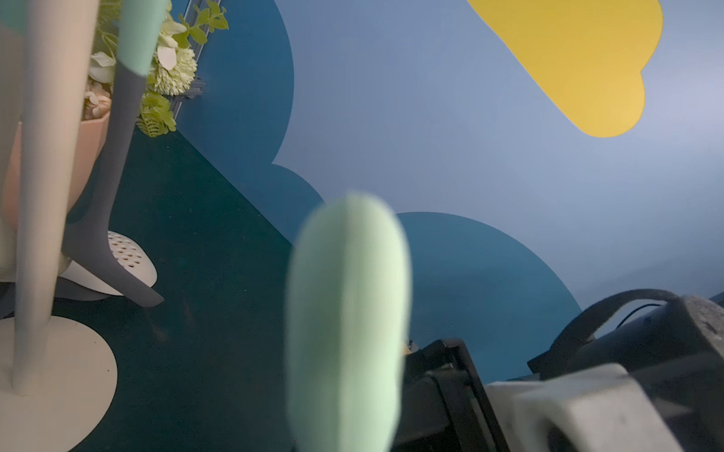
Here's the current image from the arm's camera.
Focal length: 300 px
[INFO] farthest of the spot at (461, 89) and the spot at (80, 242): The spot at (461, 89).
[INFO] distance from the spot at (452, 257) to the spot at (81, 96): 61.1 cm.
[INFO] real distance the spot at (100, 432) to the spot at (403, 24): 63.7 cm.
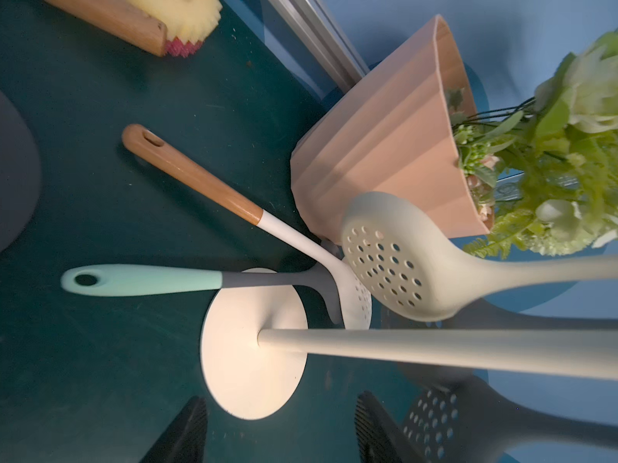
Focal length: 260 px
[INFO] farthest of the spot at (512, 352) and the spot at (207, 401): The spot at (207, 401).
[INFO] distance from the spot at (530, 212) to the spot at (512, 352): 19.5 cm.
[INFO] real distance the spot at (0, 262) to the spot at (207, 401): 17.1 cm.
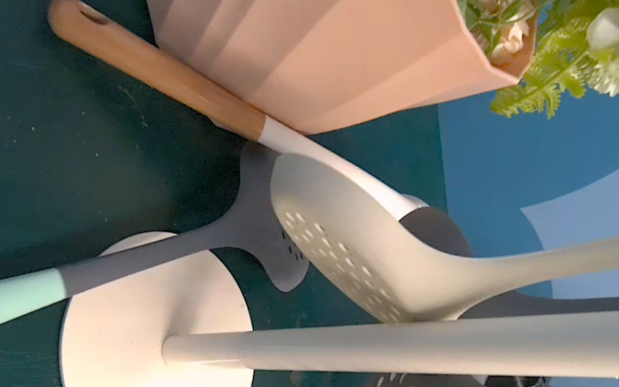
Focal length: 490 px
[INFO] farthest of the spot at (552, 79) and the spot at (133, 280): The spot at (552, 79).
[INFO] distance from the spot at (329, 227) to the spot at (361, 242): 1.7 cm.
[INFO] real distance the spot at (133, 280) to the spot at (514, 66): 24.6 cm.
